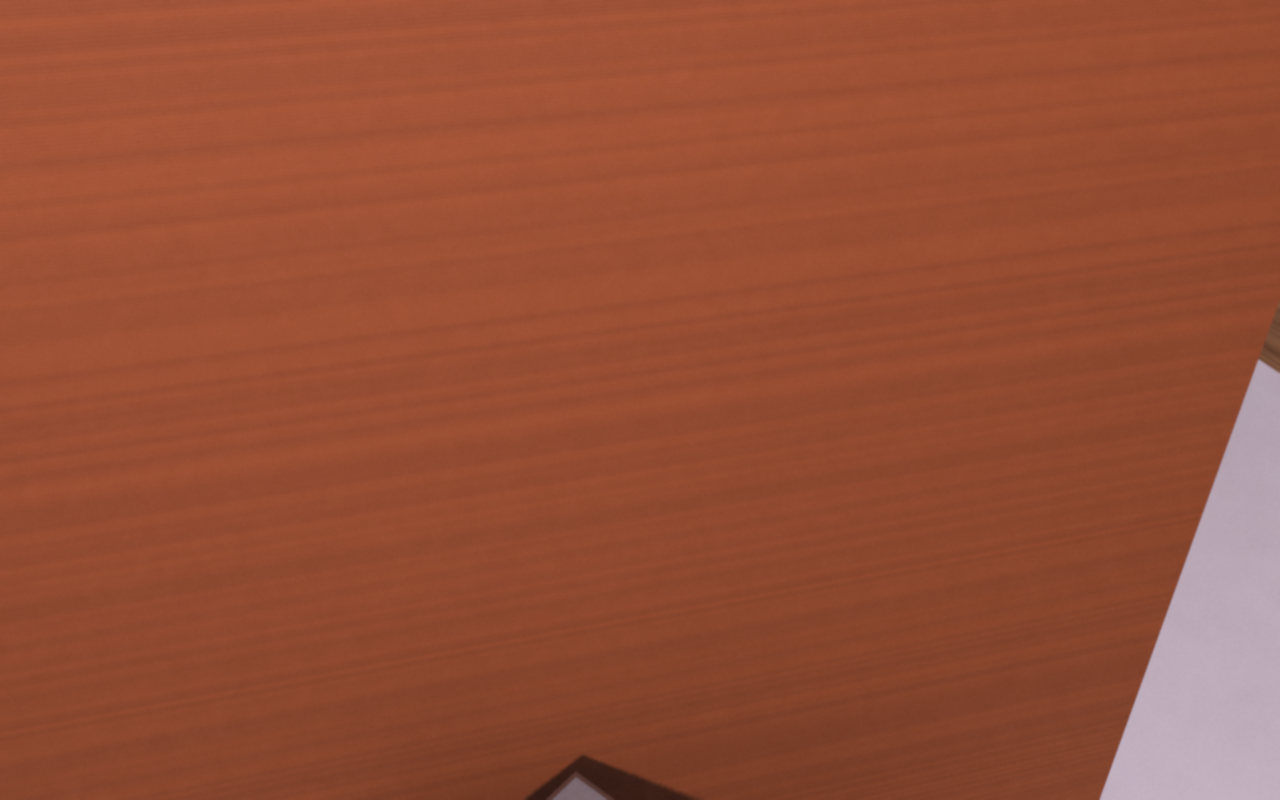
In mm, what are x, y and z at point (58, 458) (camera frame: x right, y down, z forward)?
(-58, 6, 115)

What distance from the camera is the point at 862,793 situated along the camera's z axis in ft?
0.60

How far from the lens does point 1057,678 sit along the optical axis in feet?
0.59

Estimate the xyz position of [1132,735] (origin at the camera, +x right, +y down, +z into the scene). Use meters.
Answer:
(0.092, 0.063, 0.217)

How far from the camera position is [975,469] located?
14.9 cm

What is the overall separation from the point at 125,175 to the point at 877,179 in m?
0.07

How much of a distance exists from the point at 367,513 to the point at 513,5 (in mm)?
57

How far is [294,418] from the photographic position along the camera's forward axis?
0.391 feet

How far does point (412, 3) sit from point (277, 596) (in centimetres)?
6.8

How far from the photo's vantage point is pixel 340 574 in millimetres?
132

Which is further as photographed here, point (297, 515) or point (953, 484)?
point (953, 484)

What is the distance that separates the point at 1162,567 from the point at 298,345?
127 millimetres

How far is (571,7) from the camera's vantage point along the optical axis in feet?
0.34

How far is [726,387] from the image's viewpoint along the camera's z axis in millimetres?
131

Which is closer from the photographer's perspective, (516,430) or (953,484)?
(516,430)

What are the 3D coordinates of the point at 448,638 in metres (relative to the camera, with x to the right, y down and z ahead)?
(-0.023, 0.029, 0.142)

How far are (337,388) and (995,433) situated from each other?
80 mm

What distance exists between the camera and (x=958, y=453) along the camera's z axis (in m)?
0.15

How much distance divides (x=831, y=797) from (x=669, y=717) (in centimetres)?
3.8

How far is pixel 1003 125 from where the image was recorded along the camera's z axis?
0.12m
